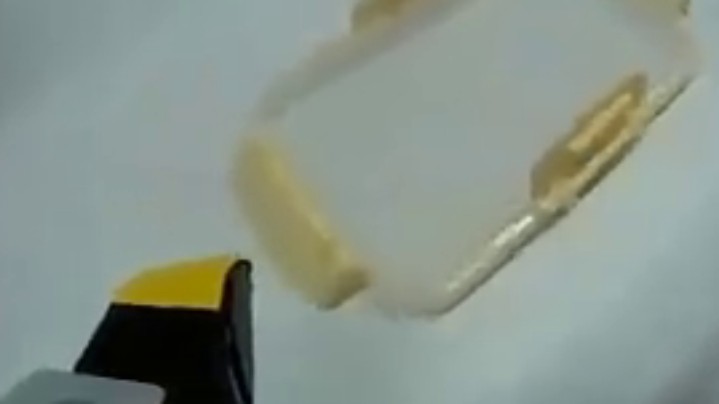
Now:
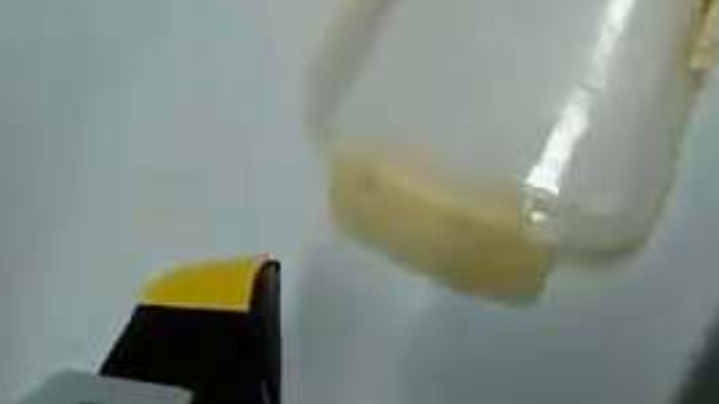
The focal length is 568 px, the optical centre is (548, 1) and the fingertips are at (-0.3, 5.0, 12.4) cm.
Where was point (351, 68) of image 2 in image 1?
[302, 91]
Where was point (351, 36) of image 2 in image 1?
[316, 70]
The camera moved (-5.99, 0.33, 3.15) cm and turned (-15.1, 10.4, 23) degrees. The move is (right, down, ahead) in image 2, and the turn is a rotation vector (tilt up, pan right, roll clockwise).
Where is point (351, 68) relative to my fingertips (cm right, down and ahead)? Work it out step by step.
In image 1: (302, 91)
Lens distortion: significant, but it mostly cancels in the depth
Without the rotation = (302, 91) rotated by (15.1, -10.4, -23) degrees = (210, 62)
Shift in x = 210 - 351 = -141 px
Pixels from centre = 210 - 548 = -338 px
Depth = (focal length * move right - pixels from centre * move ahead) / shift = (568 * (-5.99) - (-338) * 3.15) / (-141) = (-3402.32 - (-1064.7)) / (-141) = -2337.62 / (-141) = 16.6 cm
Right of the camera ≈ -6.0 cm
Down from the camera ≈ 2.0 cm
From the fingertips = (right, down, depth) - fingertips = (-6.0, 2.0, 16.6) - (-0.3, 5.0, 12.4) = (-5.7, -3.0, 4.2) cm
Would the fingertips close on that exact spot? no
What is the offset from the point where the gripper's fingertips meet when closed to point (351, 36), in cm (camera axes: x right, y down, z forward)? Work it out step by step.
In image 1: (316, 70)
Lens distortion: significant, but it mostly cancels in the depth
Without the rotation = (316, 70) rotated by (15.1, -10.4, -23) degrees = (213, 36)
Shift in x = 213 - 351 = -138 px
Pixels from centre = 213 - 548 = -335 px
Depth = (focal length * move right - pixels from centre * move ahead) / shift = (568 * (-5.99) - (-335) * 3.15) / (-138) = (-3402.32 - (-1055.25)) / (-138) = -2347.07 / (-138) = 17.0 cm
Right of the camera ≈ -6.2 cm
Down from the camera ≈ 1.1 cm
From the fingertips = (right, down, depth) - fingertips = (-6.2, 1.1, 17.0) - (-0.3, 5.0, 12.4) = (-5.9, -3.9, 4.6) cm
Would the fingertips close on that exact spot? no
